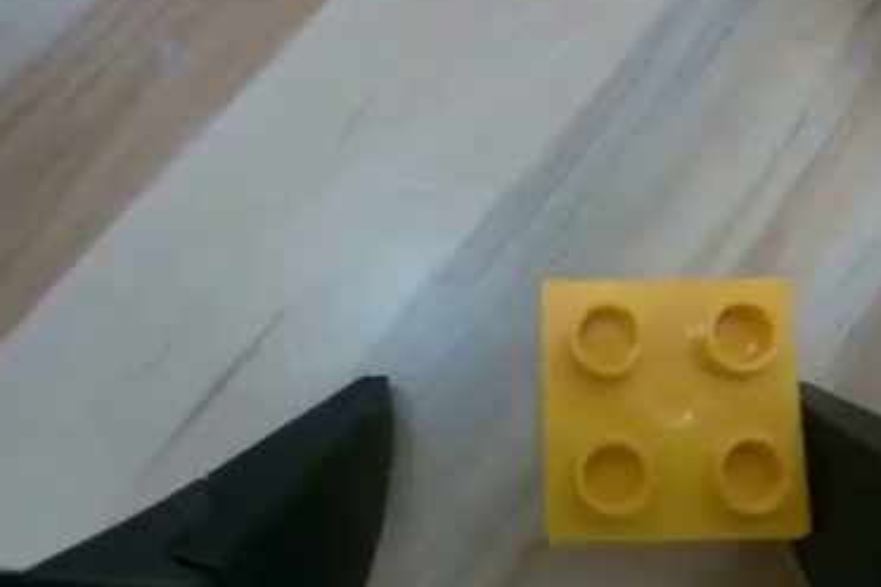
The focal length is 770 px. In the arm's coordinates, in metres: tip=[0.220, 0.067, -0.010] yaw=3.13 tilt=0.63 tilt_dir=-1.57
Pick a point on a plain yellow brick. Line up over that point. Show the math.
Plain yellow brick: pixel (676, 413)
Going straight down, the gripper lands at: (587, 418)
Gap right in the image ≈ 0.010 m
Gap up in the image ≈ -0.001 m
Image right, in the arm's axes = (cos(yaw), sin(yaw)) = (cos(3.13), sin(3.13)) = (-1.000, 0.012)
Image up, in the arm's axes = (-sin(yaw), cos(yaw)) = (-0.012, -1.000)
Move = gap right × image right + gap up × image up = 0.010 × (-1.000, 0.012) + (-0.001) × (-0.012, -1.000) = (-0.010, 0.001) m
New position = tip + move = (0.220, 0.067) + (-0.010, 0.001) = (0.210, 0.068) m
Length of the move = √((-0.010)² + 0.001²) = 0.010 m
Lined up already (within 0.02 m)? 0.010 < 0.02, so yes
